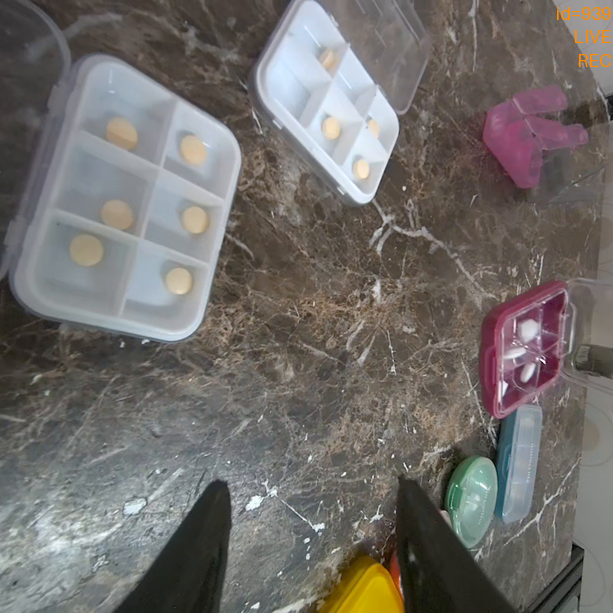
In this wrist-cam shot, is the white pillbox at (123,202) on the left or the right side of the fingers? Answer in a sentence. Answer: In the photo, the white pillbox at (123,202) is found to the left of the gripper.
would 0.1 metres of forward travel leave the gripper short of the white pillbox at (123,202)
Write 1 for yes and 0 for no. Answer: 0
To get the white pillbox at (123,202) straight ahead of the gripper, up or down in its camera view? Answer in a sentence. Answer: In the camera picture, the jaws need to travel toward the white pillbox at (123,202) by going up.
